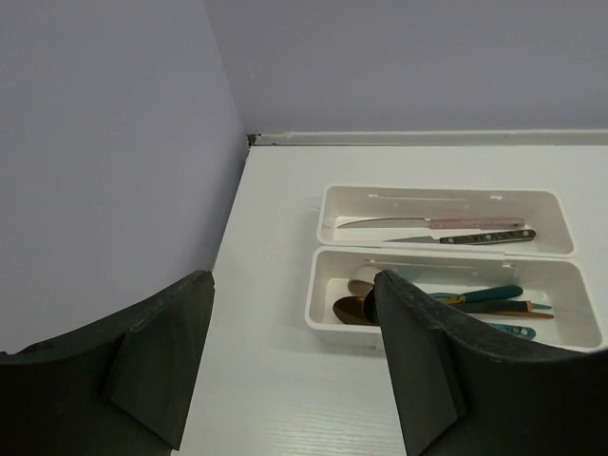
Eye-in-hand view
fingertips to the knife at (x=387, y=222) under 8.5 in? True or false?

false

